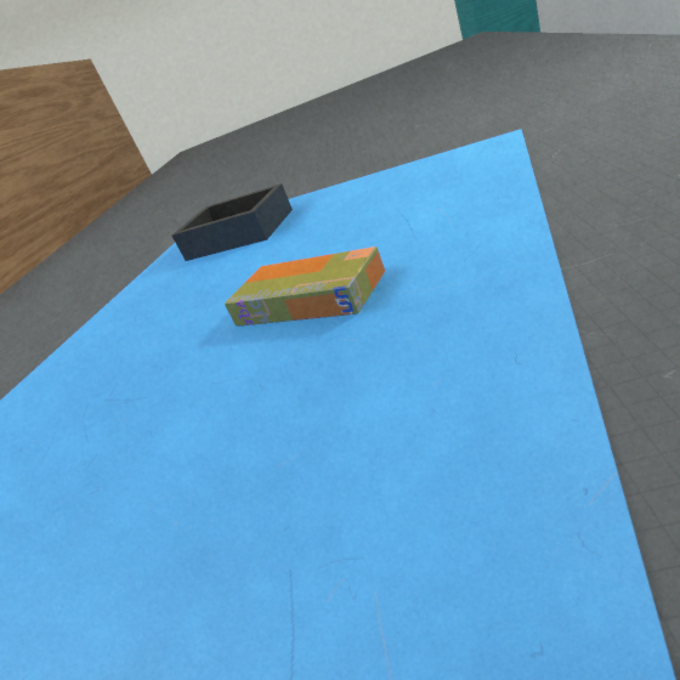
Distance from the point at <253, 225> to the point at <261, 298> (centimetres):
15.8
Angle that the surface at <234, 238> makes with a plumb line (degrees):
0
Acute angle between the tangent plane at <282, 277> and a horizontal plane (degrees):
0
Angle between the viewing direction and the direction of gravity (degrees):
61
